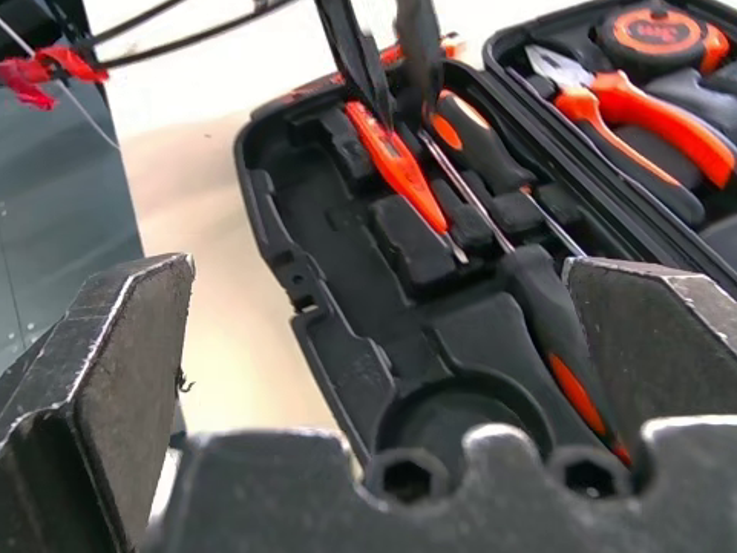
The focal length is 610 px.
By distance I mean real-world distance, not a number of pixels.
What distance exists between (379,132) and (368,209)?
3.8cm

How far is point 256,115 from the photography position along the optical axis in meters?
0.285

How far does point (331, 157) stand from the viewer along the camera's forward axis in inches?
11.49

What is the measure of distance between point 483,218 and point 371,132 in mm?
68

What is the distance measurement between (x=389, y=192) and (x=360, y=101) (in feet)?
0.148

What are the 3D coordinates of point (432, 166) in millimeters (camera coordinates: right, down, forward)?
(28, -49, 274)

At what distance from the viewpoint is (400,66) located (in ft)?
0.929

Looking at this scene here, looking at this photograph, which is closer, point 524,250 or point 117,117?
point 524,250

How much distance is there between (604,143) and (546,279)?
0.275 ft

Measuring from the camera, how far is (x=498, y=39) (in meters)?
0.318

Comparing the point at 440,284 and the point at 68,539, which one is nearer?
the point at 68,539

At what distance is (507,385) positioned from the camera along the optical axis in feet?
0.666

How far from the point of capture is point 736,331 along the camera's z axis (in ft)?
0.224

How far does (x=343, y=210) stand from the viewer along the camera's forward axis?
0.909ft

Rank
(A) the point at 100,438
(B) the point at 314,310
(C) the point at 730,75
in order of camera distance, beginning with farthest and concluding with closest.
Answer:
(C) the point at 730,75, (B) the point at 314,310, (A) the point at 100,438

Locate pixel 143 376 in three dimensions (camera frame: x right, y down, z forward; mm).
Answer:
(-28, 12, 75)

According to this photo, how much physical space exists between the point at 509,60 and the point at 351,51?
0.098 meters

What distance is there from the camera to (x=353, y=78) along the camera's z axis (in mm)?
278

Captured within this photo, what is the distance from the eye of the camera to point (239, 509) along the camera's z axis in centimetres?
4.7

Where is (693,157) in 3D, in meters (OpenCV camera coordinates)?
(0.138, -0.051, 0.264)

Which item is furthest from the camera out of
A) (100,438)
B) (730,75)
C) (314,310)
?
(730,75)

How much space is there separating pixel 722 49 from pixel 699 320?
29.9 centimetres
